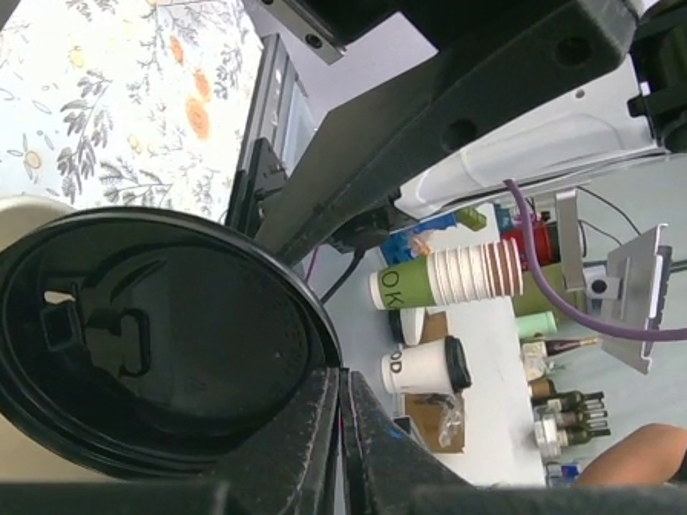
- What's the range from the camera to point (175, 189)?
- About 44.8 centimeters from the camera.
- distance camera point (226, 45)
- 60.3 centimeters from the camera.
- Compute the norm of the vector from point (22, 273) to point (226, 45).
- It's about 50.9 centimeters.
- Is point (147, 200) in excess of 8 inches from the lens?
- yes
